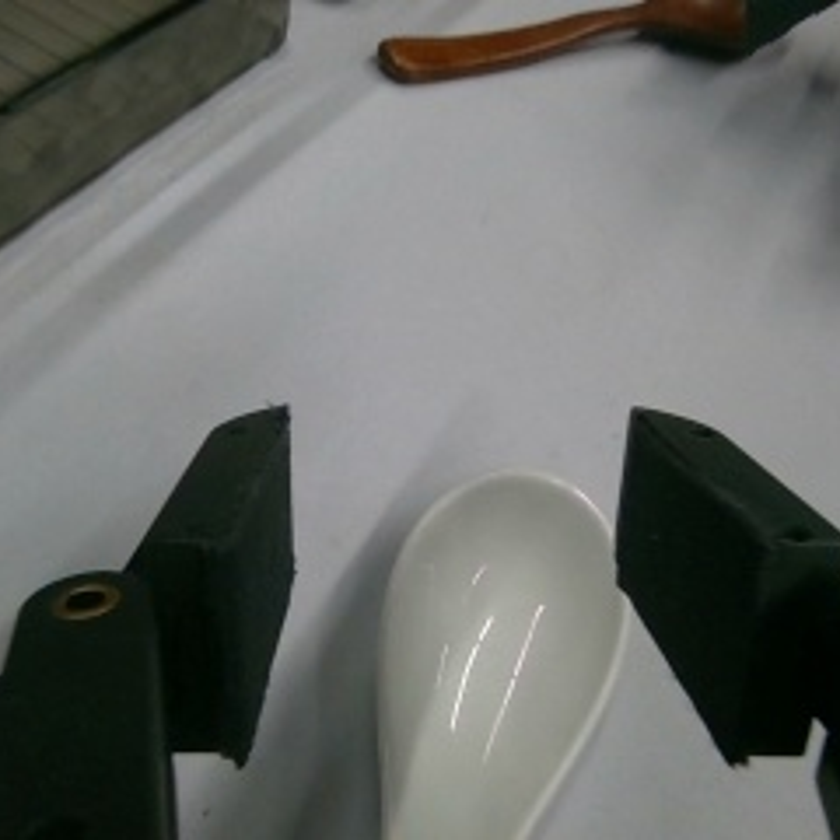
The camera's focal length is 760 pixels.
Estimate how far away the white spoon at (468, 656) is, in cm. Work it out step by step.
True size ≈ 4.8 cm
Opposite edges: (379, 656), (621, 656)
Size in the image = 621 − 379 = 242 px
Distance = focal length × true size / size in the image = 760 × 4.8 / 242 = 15.1 cm
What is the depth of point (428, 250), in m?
0.198
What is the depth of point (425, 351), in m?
0.180
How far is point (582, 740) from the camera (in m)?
0.140
